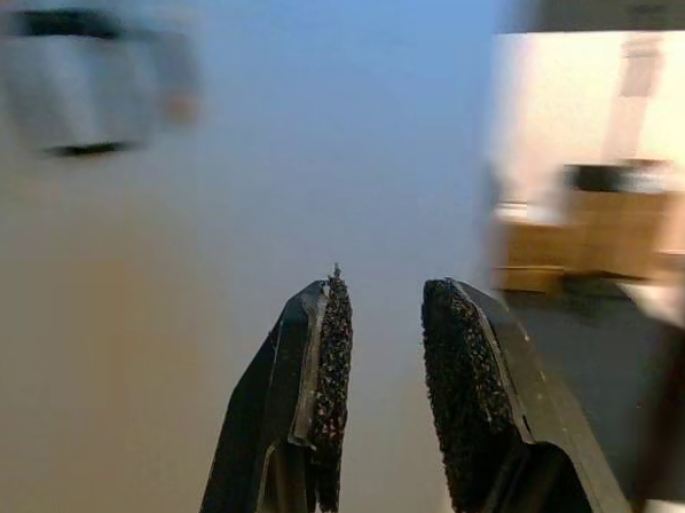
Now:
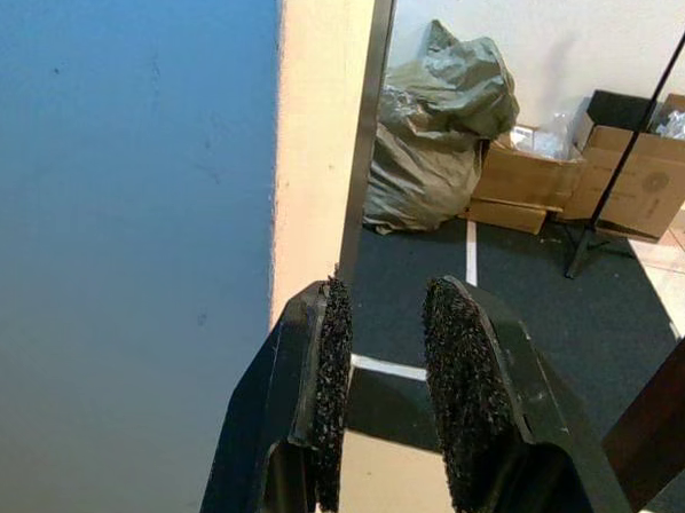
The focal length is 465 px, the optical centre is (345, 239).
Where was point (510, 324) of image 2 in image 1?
on the gripper
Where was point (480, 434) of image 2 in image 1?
on the gripper
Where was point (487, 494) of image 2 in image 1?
on the gripper
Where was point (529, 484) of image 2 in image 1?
on the gripper
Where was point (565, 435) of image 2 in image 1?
on the gripper
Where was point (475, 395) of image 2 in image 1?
on the gripper
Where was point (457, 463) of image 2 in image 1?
on the gripper
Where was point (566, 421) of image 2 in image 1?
on the gripper
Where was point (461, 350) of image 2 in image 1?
on the gripper
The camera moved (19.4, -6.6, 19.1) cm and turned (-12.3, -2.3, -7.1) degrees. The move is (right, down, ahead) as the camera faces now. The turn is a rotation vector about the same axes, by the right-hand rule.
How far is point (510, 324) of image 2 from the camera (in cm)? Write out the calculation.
Match in image 1: it moves with the camera, so can't triangulate
Estimated depth ≈ 8.2 cm
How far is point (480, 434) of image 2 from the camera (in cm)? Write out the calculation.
Match in image 1: it moves with the camera, so can't triangulate
Estimated depth ≈ 7.0 cm
